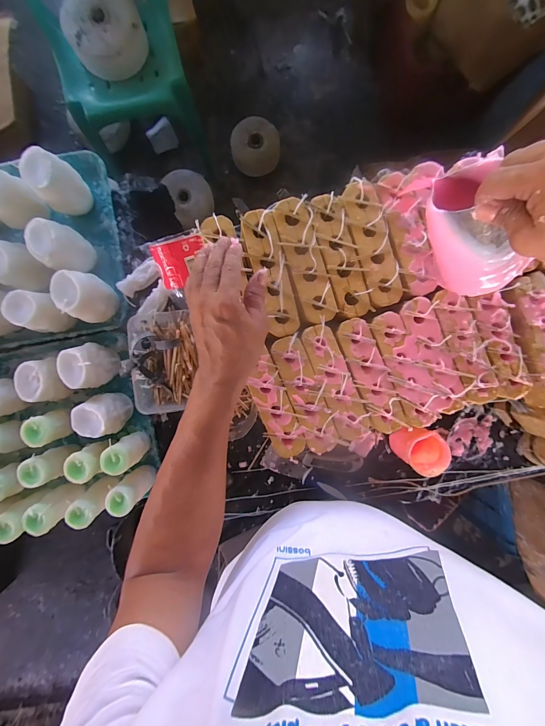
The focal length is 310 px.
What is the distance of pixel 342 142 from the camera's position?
1.34m

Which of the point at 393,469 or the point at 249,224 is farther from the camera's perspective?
the point at 393,469

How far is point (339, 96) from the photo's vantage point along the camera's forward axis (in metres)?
1.25

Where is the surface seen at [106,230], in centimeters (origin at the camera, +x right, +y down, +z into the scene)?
(-33.4, -26.8, 62.5)

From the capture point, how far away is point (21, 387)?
0.54m

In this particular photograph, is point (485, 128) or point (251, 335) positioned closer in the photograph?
point (251, 335)

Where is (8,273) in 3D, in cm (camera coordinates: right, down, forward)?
(-45.1, -15.3, 52.9)

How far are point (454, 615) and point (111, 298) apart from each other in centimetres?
65.8

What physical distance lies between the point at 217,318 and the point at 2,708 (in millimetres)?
2318

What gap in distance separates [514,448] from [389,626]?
59.5 centimetres

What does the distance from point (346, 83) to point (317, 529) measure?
1.66 meters

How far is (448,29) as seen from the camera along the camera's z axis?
99.7cm

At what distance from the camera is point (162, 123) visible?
49.48 inches

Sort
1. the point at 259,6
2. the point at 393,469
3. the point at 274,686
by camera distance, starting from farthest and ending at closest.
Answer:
the point at 259,6
the point at 393,469
the point at 274,686

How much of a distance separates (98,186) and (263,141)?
35.10 inches

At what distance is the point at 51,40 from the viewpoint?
2.837ft

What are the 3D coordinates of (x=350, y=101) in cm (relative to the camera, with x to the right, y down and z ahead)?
(32.0, -107.5, 127.5)

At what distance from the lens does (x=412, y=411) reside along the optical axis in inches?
16.81

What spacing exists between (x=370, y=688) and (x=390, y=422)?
11.13 inches

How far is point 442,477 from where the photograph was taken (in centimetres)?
64.7

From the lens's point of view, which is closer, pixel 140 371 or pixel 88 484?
pixel 140 371

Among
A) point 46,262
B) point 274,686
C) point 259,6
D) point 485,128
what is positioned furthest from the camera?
point 485,128

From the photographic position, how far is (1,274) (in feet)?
1.72
